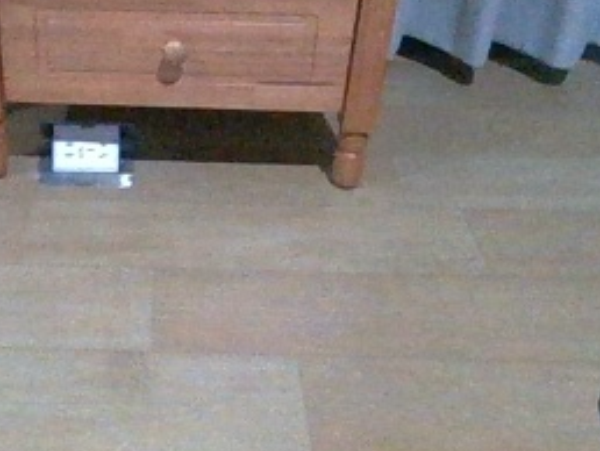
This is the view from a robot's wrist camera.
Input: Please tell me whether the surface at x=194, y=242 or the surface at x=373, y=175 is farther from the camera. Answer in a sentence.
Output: I'd go with the surface at x=373, y=175.
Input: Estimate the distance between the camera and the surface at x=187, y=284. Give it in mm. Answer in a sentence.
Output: It's 946 millimeters away.
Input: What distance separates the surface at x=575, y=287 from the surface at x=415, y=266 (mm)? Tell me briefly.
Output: 163 millimeters
